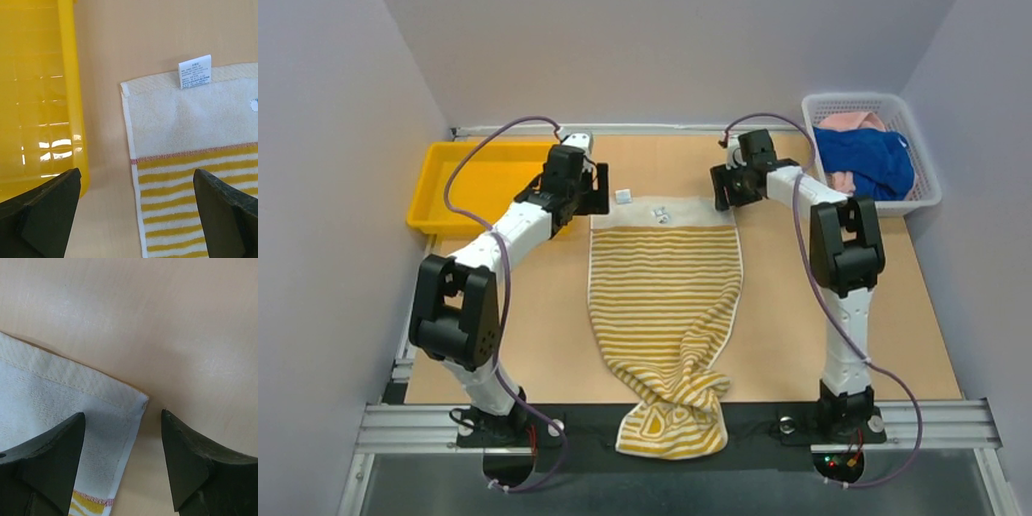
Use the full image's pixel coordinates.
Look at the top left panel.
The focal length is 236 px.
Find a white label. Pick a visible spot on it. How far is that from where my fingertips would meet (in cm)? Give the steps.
Where the fingertips would meet: pixel (136, 173), depth ≈ 14.9 cm
White label: pixel (195, 72), depth ≈ 25.3 cm
Forward = object depth - fingertip depth = 25.3 - 14.9 = 10.4 cm
Right of the fingertips ≈ 5.9 cm
Down from the fingertips ≈ -9.8 cm
Distance = √(forward² + right² + down²) = √(10.4² + 5.9² + (-9.8)²) = 15.5 cm
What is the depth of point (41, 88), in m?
0.258
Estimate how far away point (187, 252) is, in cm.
26.9
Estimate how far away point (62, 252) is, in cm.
11.9
